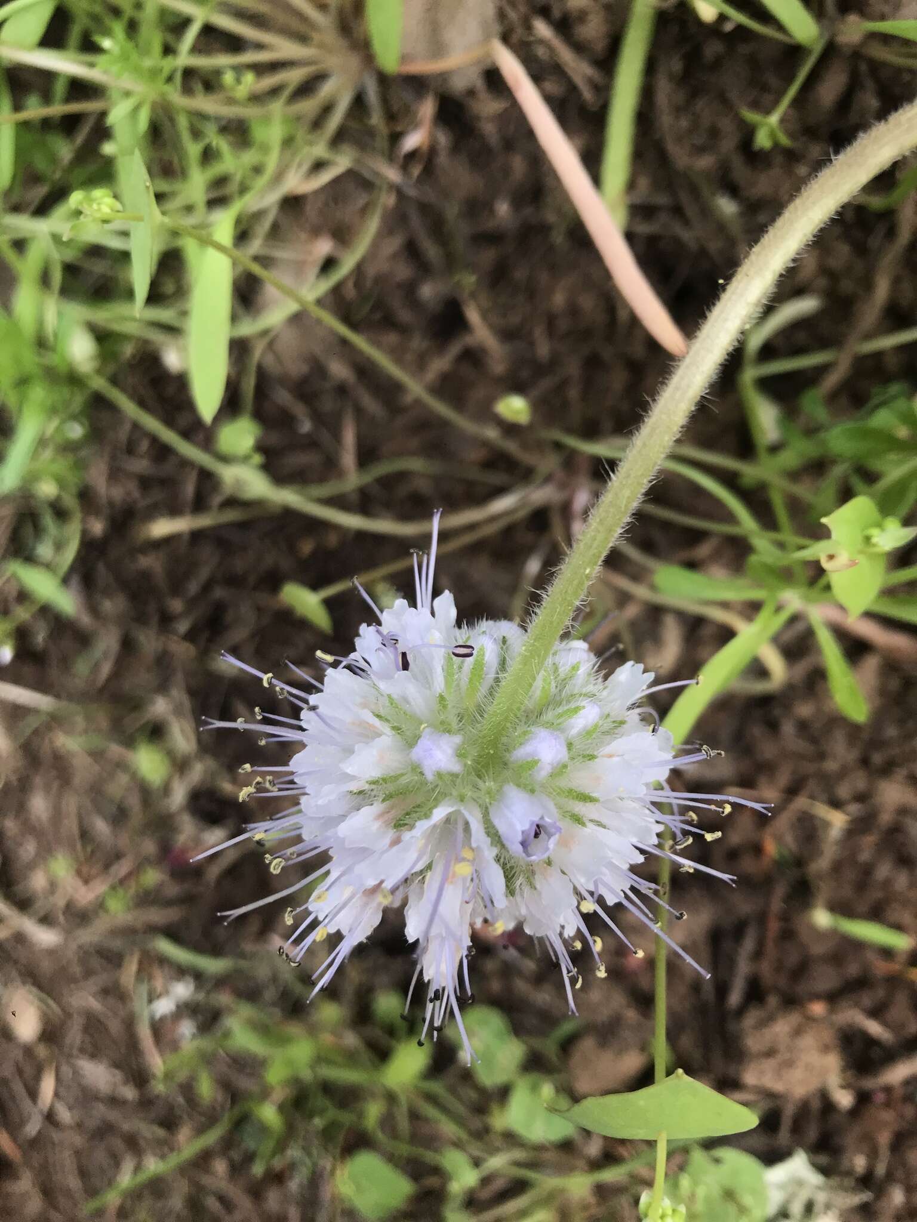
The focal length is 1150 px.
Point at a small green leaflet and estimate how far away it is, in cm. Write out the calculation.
Pixel: (212, 320)
Edge pixels: (205, 423), (229, 208)
Apparent span = √((229 − 205)² + (423 − 208)²) = 216 px
True span ≈ 1.8 cm
Depth = focal length × true span ÷ apparent span = 1150 × 1.8 ÷ 216 = 9.6 cm
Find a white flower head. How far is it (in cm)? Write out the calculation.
Pixel: (466, 808)
Edge pixels: (251, 783), (759, 808)
Apparent span = √((759 − 251)² + (808 − 783)²) = 509 px
True span ≈ 3.5 cm
Depth = focal length × true span ÷ apparent span = 1150 × 3.5 ÷ 509 = 7.9 cm
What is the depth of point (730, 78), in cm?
11.0
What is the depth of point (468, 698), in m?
0.080
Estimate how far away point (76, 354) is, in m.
0.120
